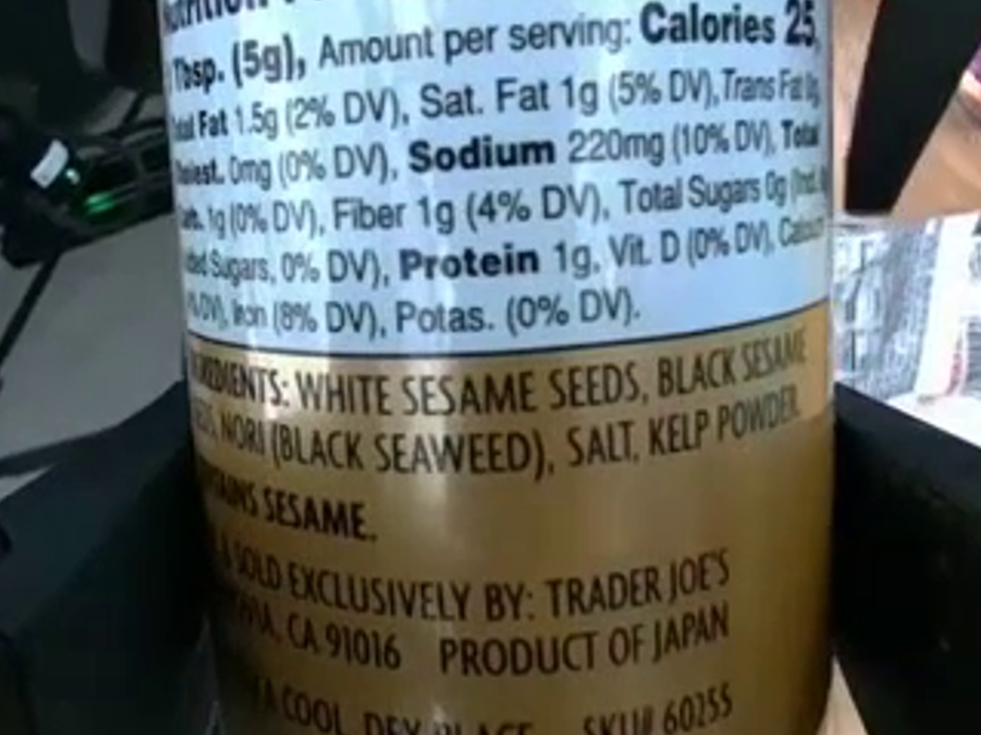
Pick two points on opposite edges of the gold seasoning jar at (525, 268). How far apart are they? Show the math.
Physical span ≈ 5.4 cm
Edges: (181, 275), (830, 262)
Apparent span = √((830 − 181)² + (275 − 262)²) = 649 px
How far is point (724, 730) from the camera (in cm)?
7.7
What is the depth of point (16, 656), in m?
0.061
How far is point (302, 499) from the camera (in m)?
0.075
